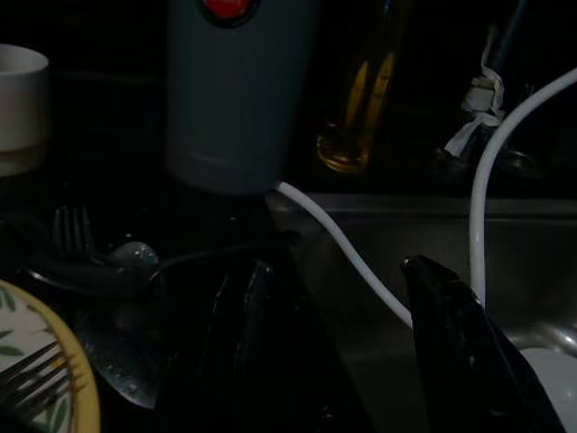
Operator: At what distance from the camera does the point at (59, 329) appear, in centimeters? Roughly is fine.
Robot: 21 centimeters
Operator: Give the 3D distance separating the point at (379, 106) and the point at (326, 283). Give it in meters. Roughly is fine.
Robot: 0.18 meters
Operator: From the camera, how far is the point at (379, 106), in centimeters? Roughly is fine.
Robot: 44 centimeters
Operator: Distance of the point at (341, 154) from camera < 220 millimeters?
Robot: no
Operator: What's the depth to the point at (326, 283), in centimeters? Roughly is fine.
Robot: 45 centimeters
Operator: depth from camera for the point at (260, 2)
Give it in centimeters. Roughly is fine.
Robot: 30 centimeters
